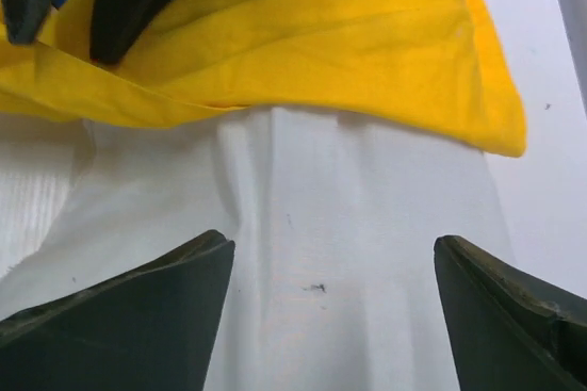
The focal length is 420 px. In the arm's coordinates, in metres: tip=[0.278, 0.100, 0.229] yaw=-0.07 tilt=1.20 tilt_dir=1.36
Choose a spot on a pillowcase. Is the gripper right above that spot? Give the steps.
Pillowcase: at (321, 26)
Spot straight below the gripper: (242, 289)
Gap right in the picture ~ 0.010 m
Gap up in the picture ~ 0.137 m
Picture right, in the arm's axes = (cos(yaw), sin(yaw)) = (cos(-0.07), sin(-0.07)) = (0.998, -0.070)
Picture up, in the arm's axes = (-sin(yaw), cos(yaw)) = (0.070, 0.998)
Move = gap right * picture right + gap up * picture up = 0.010 * (0.998, -0.070) + 0.137 * (0.070, 0.998) = (0.020, 0.136) m
Goal = tip + move = (0.278, 0.100) + (0.020, 0.136) = (0.298, 0.236) m
Length of the move = sqrt(0.020**2 + 0.136**2) = 0.137 m
Lined up (within 0.02 m)? 0.137 >= 0.02, so no
